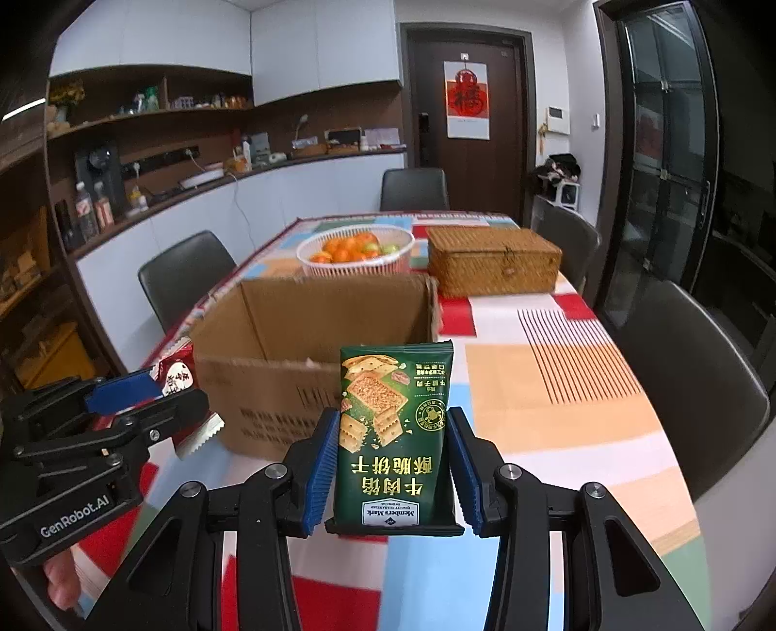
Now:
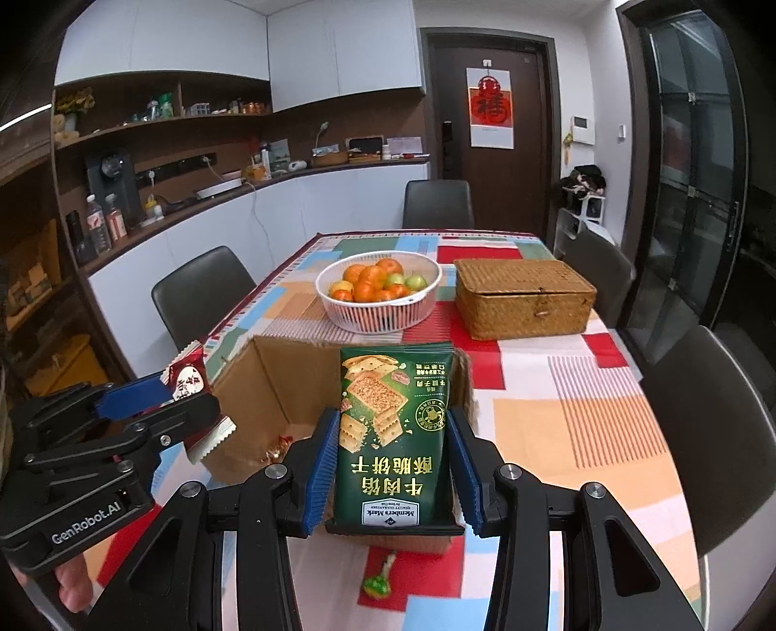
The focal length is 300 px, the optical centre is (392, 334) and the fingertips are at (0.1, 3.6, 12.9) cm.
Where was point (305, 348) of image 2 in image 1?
[287, 284]
